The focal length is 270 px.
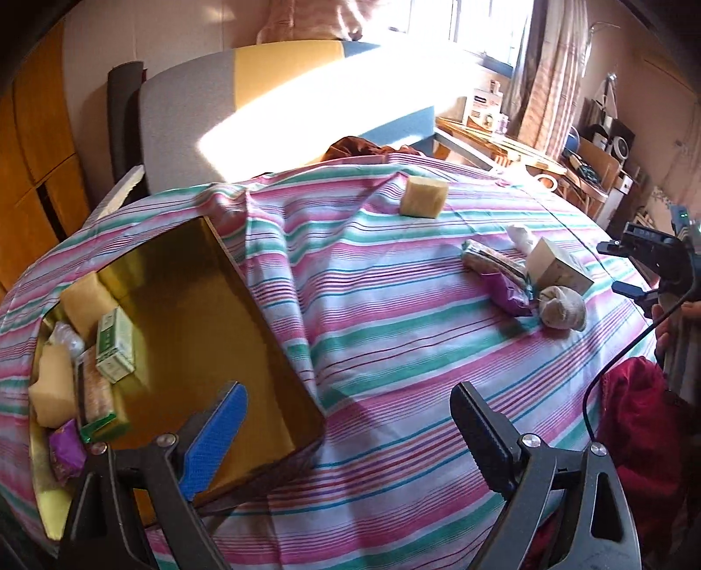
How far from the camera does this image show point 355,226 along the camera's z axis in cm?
33.6

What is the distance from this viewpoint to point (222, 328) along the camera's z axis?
23.7 centimetres

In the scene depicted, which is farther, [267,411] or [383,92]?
[383,92]

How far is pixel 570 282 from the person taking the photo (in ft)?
0.872

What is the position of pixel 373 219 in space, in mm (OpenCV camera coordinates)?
(35, -123, 366)

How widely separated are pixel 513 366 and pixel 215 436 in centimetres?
25.5

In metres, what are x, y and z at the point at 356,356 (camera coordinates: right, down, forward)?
(0.007, 0.041, 0.223)

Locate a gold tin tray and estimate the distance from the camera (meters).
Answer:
(263, 316), 0.180 meters

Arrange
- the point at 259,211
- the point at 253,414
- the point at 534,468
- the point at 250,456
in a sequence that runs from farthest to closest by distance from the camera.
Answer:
the point at 259,211
the point at 253,414
the point at 250,456
the point at 534,468

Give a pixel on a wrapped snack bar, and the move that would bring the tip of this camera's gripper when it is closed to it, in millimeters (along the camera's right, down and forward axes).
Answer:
(491,263), offset (176, -88, 165)

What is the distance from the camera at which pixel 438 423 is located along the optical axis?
0.605 feet

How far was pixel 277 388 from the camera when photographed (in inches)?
8.03

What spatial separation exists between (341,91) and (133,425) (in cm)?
103.3

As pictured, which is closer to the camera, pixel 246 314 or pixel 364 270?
pixel 246 314

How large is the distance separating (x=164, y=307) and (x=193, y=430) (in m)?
0.239

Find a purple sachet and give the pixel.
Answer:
(66, 452)

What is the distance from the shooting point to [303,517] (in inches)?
5.42

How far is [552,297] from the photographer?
0.251m

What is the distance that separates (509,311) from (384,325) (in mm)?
147

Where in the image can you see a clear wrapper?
(97, 395)

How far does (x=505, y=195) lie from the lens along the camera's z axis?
50.7 cm
